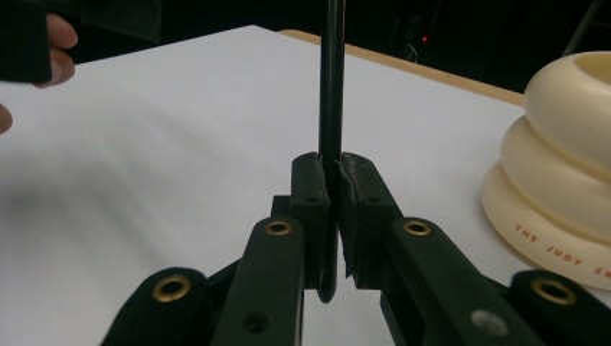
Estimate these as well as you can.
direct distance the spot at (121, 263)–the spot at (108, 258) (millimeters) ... 9
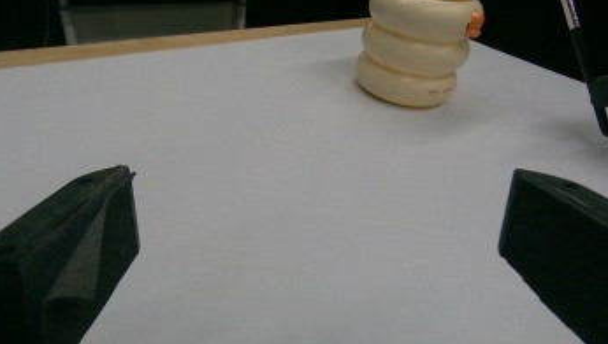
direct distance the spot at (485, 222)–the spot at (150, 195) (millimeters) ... 218
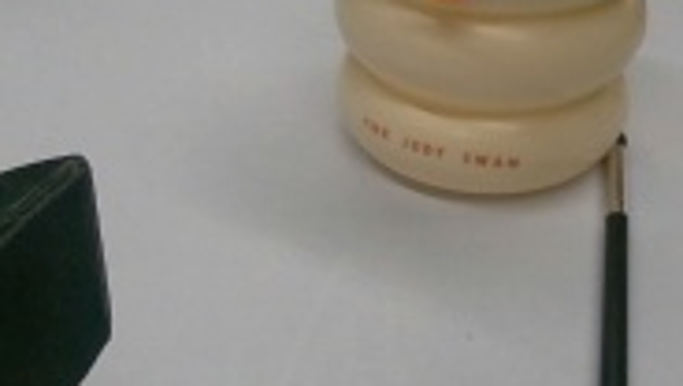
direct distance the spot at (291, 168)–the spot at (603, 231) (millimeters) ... 106
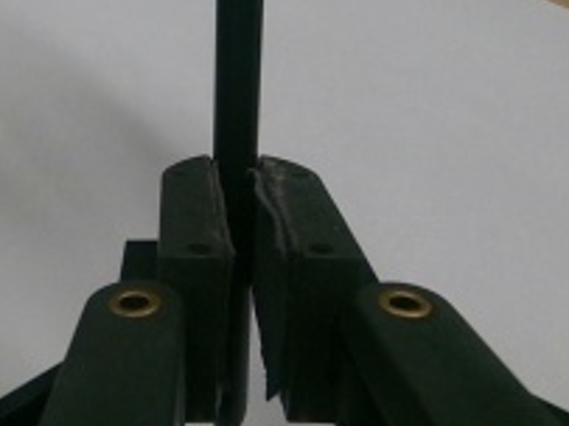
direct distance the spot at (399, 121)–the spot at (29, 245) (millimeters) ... 167
